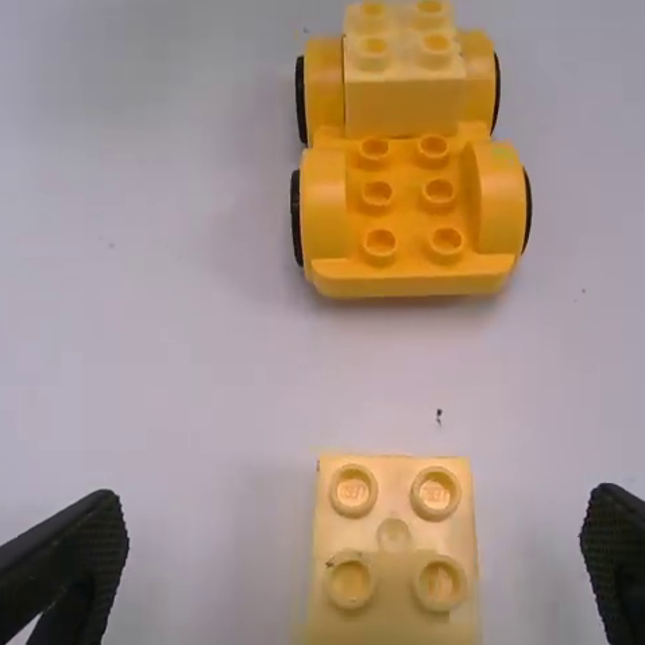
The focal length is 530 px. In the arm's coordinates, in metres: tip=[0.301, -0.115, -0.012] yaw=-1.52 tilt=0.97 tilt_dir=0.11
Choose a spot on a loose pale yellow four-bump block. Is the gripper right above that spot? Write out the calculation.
Loose pale yellow four-bump block: at (394, 571)
Where the gripper would land: (359, 525)
Error right in the image ≈ 0.006 m
Error up in the image ≈ -0.007 m
Image right, in the arm's axes = (cos(yaw), sin(yaw)) = (cos(-1.52), sin(-1.52)) = (0.051, -0.999)
Image up, in the arm's axes = (-sin(yaw), cos(yaw)) = (0.999, 0.051)
Move = error right * image right + error up * image up = 0.006 * (0.051, -0.999) + (-0.007) * (0.999, 0.051) = (-0.007, -0.006) m
New position = tip + move = (0.301, -0.115) + (-0.007, -0.006) = (0.294, -0.121) m
Distance to move = sqrt((-0.007)^2 + (-0.006)^2) = 0.009 m
Lined up (within 0.02 m)? 0.009 < 0.02, so yes
